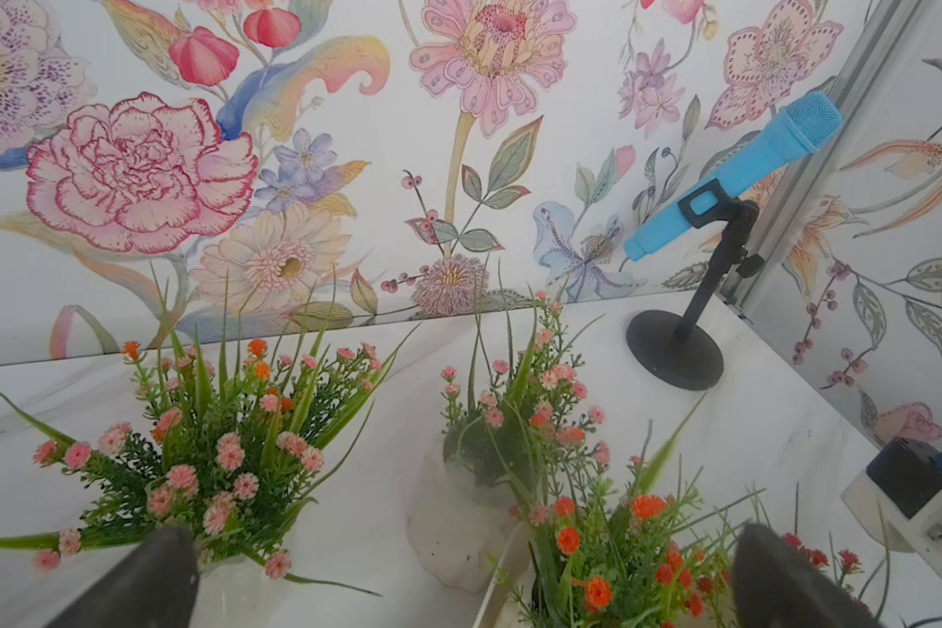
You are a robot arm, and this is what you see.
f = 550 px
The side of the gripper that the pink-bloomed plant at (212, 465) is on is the left.
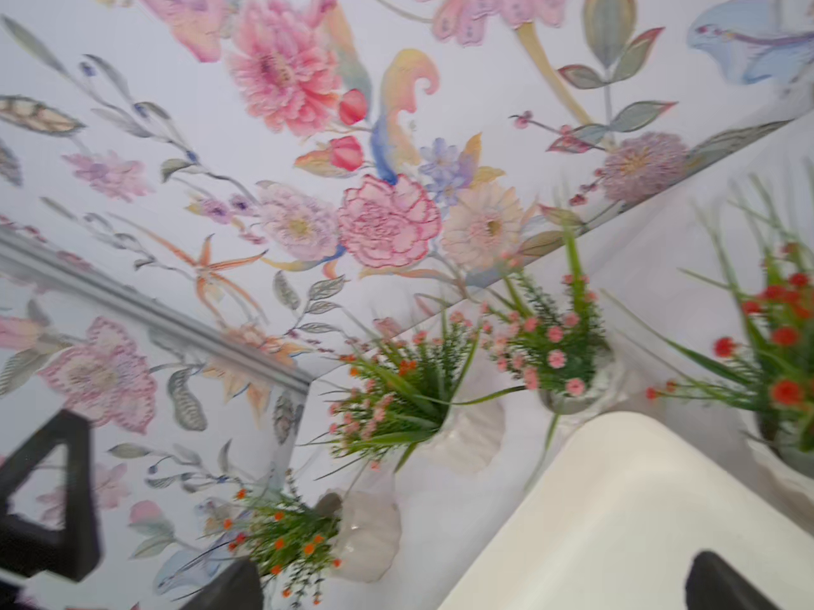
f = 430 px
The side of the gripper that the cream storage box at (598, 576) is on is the right.
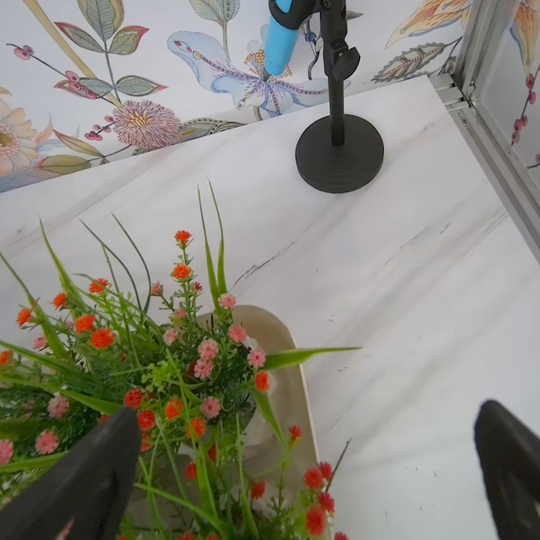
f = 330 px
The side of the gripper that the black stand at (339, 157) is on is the right.
